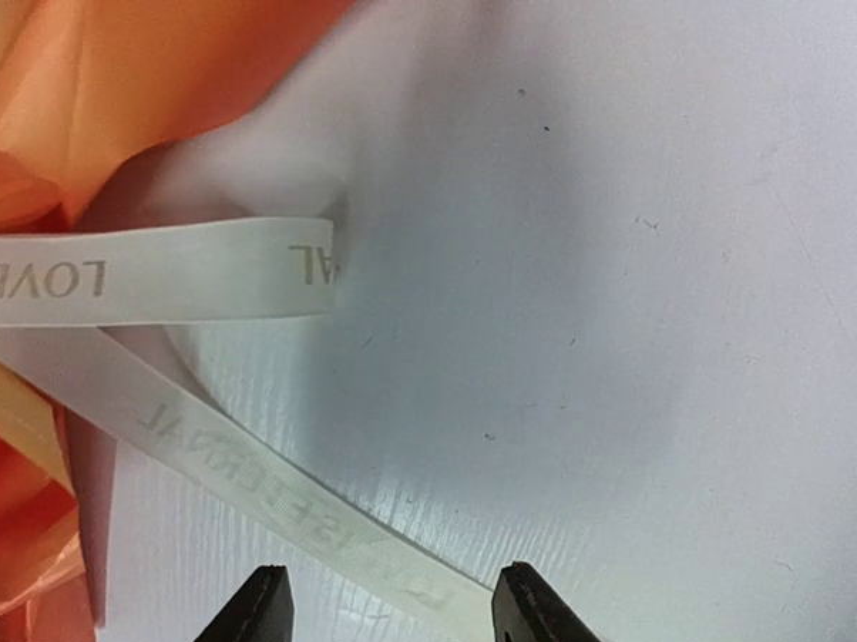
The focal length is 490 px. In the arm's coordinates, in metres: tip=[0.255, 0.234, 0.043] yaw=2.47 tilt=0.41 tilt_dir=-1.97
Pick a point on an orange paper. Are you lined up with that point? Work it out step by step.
Orange paper: pixel (64, 86)
Spot straight below the gripper: (417, 501)
Gap right in the picture ~ -0.063 m
Gap up in the picture ~ 0.103 m
Picture right, in the arm's axes = (cos(yaw), sin(yaw)) = (cos(2.47), sin(2.47)) = (-0.783, 0.622)
Picture up, in the arm's axes = (-sin(yaw), cos(yaw)) = (-0.622, -0.783)
Move = gap right * picture right + gap up * picture up = -0.063 * (-0.783, 0.622) + 0.103 * (-0.622, -0.783) = (-0.015, -0.120) m
New position = tip + move = (0.255, 0.234) + (-0.015, -0.120) = (0.240, 0.114) m
Length of the move = sqrt((-0.015)**2 + (-0.120)**2) = 0.121 m
Lined up (within 0.02 m)? 0.121 >= 0.02, so no
